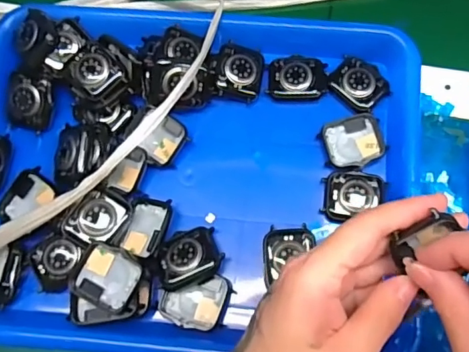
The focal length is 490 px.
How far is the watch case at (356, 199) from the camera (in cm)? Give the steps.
Edges: (323, 195), (383, 195)
Real span ~ 4.3 cm
Span in pixels = 383 - 323 = 60 px
Distance = focal length * real span / span in pixels = 490 * 4.3 / 60 = 35.1 cm
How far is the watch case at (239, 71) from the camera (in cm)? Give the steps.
Edges: (237, 44), (237, 100)
Real span ~ 4.4 cm
Span in pixels = 100 - 44 = 56 px
Distance = focal length * real span / span in pixels = 490 * 4.4 / 56 = 38.5 cm
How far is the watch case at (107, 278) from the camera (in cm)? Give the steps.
Edges: (124, 250), (94, 306)
Real span ~ 4.2 cm
Span in pixels = sqrt((124 - 94)**2 + (306 - 250)**2) = 64 px
Distance = focal length * real span / span in pixels = 490 * 4.2 / 64 = 32.2 cm
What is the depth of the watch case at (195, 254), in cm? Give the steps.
Edges: (159, 273), (223, 254)
Real span ~ 4.6 cm
Span in pixels = sqrt((223 - 159)**2 + (273 - 254)**2) = 67 px
Distance = focal length * real span / span in pixels = 490 * 4.6 / 67 = 33.6 cm
